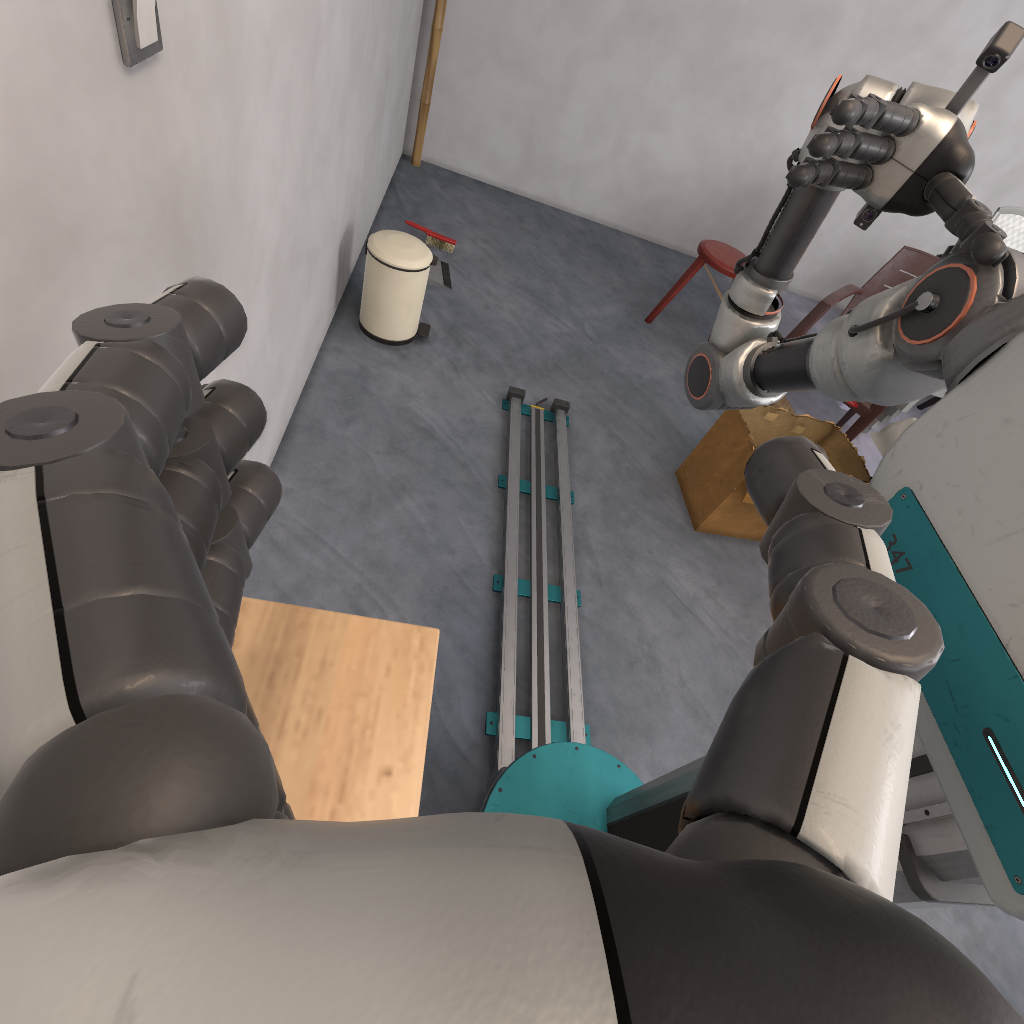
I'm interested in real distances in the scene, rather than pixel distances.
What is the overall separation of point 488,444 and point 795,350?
1521 millimetres

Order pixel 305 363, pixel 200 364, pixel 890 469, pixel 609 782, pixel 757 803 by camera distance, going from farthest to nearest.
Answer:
pixel 305 363 > pixel 609 782 > pixel 890 469 > pixel 200 364 > pixel 757 803

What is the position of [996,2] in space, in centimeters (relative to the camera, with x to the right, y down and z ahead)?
(258.5, -271.9, 290.1)

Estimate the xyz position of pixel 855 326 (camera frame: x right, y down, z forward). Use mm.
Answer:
(325, -175, 514)

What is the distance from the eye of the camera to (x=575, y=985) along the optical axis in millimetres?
28

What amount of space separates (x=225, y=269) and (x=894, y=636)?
1.206m

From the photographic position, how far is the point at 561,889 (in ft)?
0.108

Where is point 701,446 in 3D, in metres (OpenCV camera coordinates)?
(0.767, -0.265, 2.199)

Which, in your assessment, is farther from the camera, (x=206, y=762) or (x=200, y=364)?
(x=200, y=364)

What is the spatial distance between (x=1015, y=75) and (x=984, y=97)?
0.150m

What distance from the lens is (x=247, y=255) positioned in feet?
3.669

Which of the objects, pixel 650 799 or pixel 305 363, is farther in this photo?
pixel 305 363

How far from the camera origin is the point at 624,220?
12.457ft

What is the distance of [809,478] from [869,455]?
11.317ft

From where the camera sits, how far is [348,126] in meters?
1.790

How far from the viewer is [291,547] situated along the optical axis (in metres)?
1.583

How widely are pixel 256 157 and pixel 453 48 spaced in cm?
283.5

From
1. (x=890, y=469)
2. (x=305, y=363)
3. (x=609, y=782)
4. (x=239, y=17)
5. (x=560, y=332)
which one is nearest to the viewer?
(x=890, y=469)

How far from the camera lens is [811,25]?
2.988 meters

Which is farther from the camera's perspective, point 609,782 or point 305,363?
point 305,363

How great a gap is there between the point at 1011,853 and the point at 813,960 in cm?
43.8

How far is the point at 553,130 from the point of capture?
11.133ft

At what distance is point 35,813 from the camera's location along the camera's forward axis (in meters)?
0.035
